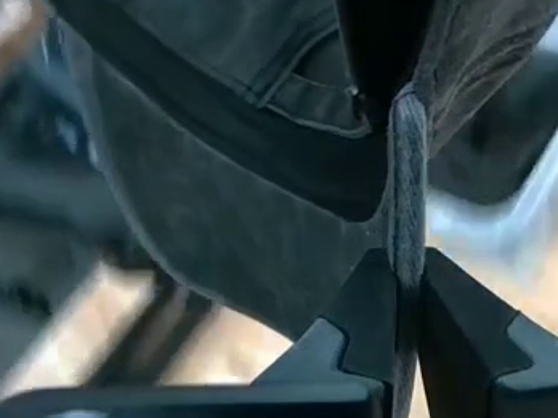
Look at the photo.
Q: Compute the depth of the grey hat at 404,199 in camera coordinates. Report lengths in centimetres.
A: The camera is 9.1 centimetres from the grey hat at 404,199.
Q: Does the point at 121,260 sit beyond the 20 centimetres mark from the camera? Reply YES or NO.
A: YES
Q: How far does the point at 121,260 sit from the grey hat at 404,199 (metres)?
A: approx 0.411 metres
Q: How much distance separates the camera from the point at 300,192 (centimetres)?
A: 15.4 centimetres.
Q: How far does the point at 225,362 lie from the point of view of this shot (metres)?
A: The camera is 0.512 metres from the point at 225,362.
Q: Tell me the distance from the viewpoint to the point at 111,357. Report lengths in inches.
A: 22.0 inches or so.
